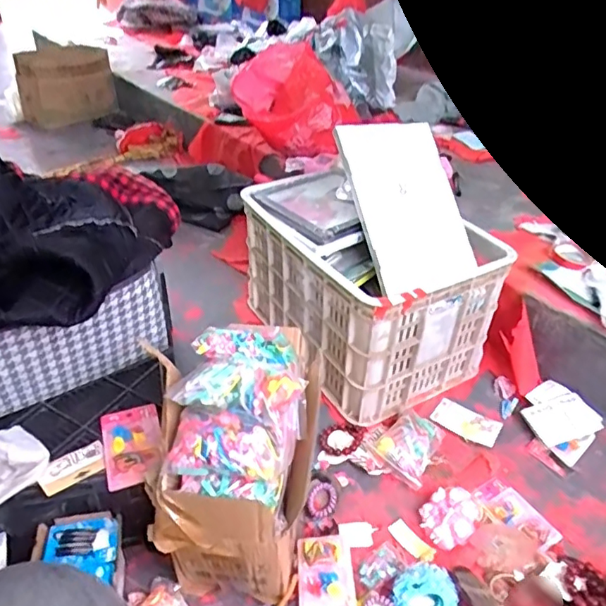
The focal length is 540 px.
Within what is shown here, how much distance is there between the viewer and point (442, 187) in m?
1.068

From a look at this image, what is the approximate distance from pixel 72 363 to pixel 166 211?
28.1 centimetres

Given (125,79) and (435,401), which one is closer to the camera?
(435,401)

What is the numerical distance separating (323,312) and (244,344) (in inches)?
11.53

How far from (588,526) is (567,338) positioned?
35.4cm

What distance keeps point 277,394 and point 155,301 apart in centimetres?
29.3

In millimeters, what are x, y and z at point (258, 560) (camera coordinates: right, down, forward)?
(-56, 326, 682)

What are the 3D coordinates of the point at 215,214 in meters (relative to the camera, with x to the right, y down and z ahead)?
(-0.264, -0.268, 1.632)

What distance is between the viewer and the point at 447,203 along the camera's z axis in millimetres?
1054

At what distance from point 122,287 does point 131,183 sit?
222 millimetres

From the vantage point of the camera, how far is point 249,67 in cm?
154.5

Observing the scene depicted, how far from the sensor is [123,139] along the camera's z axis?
2.088m

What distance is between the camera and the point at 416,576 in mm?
771

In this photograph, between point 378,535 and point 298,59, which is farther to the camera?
point 298,59

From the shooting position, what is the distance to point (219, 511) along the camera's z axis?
0.655 m

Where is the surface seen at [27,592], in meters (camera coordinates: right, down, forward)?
(-0.161, 0.170, 0.315)

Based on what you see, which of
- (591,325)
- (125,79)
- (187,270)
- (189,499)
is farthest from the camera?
(125,79)

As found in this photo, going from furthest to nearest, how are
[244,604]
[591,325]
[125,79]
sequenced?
1. [125,79]
2. [591,325]
3. [244,604]

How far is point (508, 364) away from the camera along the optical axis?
3.846 ft

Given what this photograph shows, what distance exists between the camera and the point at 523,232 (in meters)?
1.317

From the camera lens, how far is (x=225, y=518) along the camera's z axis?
65.6 cm

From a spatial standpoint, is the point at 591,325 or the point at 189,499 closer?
the point at 189,499

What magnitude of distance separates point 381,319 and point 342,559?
372 mm
